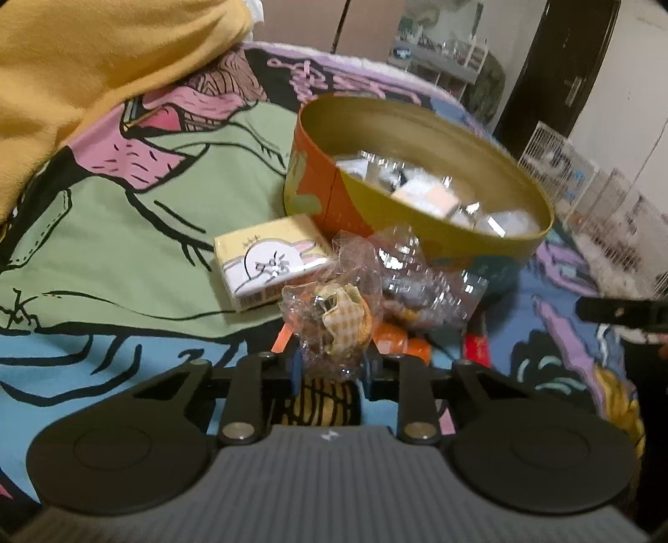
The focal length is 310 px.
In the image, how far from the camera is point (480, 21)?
6.457 ft

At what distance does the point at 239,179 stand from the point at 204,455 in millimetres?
274

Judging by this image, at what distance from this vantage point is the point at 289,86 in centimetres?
51.0

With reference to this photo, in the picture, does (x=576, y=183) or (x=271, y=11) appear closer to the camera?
(x=576, y=183)

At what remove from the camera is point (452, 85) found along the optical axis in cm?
224.0

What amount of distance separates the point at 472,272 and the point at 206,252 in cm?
19.4

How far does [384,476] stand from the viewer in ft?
0.155

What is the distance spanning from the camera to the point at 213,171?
0.285m

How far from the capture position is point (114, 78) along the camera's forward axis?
283mm

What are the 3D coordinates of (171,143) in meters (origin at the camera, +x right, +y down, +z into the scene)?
(-0.179, -0.140, 0.299)

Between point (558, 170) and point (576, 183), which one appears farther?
point (558, 170)

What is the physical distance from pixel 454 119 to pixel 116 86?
699mm

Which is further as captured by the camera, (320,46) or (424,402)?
(320,46)

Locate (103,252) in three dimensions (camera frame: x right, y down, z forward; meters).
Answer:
(-0.169, -0.012, 0.188)

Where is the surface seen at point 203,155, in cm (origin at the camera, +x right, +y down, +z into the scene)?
(-13.6, -12.1, 30.1)

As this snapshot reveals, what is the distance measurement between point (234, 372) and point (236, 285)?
10.2 cm

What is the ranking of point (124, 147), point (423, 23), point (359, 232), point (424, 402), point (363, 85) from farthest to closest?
point (423, 23)
point (363, 85)
point (124, 147)
point (359, 232)
point (424, 402)

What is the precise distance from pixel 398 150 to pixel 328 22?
1891mm

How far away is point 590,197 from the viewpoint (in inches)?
49.16

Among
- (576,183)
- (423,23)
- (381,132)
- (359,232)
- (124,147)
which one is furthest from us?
(423,23)

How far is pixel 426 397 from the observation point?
0.246 feet

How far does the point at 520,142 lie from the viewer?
2.204 meters

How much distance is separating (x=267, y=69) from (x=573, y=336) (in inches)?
28.33
